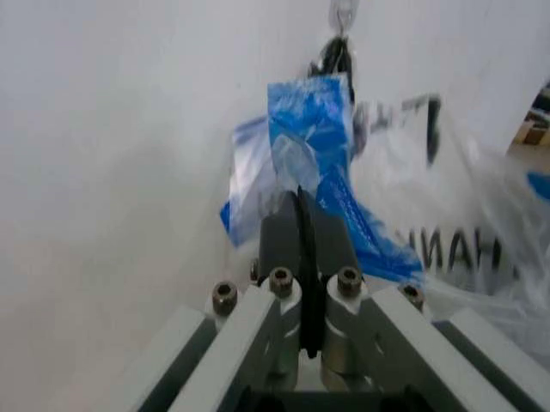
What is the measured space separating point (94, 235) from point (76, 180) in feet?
0.212

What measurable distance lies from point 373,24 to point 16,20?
40.8cm

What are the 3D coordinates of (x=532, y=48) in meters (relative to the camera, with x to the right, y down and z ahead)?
(0.481, -0.223, 0.518)

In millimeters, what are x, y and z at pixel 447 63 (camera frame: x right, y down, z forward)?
(291, -181, 464)

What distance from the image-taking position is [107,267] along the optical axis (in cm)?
40.5

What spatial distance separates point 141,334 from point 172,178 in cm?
23.4

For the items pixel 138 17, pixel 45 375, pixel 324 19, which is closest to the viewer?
pixel 138 17

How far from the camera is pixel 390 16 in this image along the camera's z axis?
1.292 feet

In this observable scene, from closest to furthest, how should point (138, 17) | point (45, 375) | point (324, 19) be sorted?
point (138, 17)
point (324, 19)
point (45, 375)

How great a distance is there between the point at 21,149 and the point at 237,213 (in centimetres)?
24.9

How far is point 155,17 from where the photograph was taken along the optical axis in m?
0.300

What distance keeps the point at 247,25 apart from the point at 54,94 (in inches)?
8.65

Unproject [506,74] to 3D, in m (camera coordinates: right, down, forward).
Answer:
(0.439, -0.190, 0.523)

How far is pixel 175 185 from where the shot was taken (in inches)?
15.34

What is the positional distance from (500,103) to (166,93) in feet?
2.043

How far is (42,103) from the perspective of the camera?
0.298 m

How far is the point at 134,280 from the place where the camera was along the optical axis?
0.430 m

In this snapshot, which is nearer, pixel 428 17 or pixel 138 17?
pixel 138 17

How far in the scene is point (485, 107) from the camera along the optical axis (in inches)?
21.39

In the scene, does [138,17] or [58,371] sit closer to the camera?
[138,17]

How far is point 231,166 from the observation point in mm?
395

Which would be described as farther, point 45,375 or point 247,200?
point 45,375

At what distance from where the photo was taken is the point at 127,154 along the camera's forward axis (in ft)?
1.147
